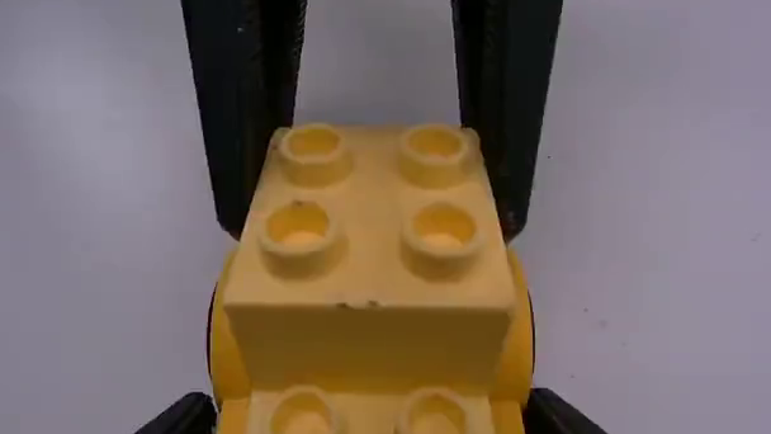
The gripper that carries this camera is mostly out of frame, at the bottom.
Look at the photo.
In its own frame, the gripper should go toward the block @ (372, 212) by zero centimetres to the right and five centimetres up.
